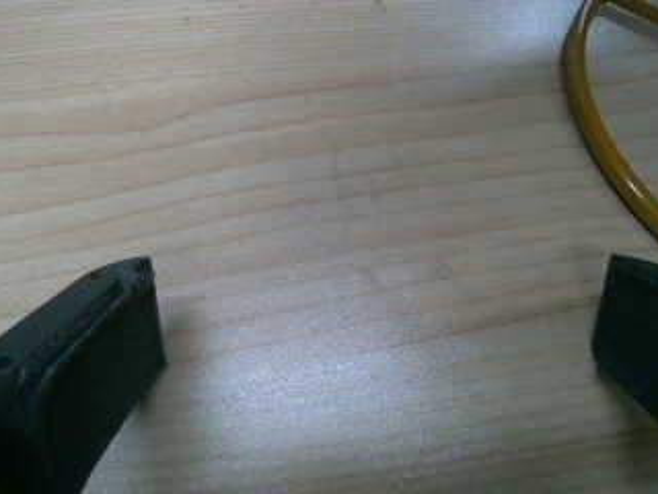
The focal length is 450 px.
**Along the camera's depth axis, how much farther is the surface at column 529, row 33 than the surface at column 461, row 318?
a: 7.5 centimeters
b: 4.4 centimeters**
b: 4.4 centimeters

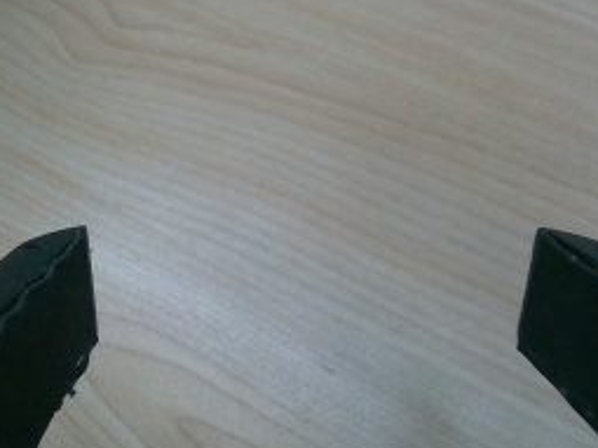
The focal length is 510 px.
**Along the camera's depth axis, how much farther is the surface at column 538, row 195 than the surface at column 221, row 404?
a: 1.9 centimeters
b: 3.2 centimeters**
b: 3.2 centimeters

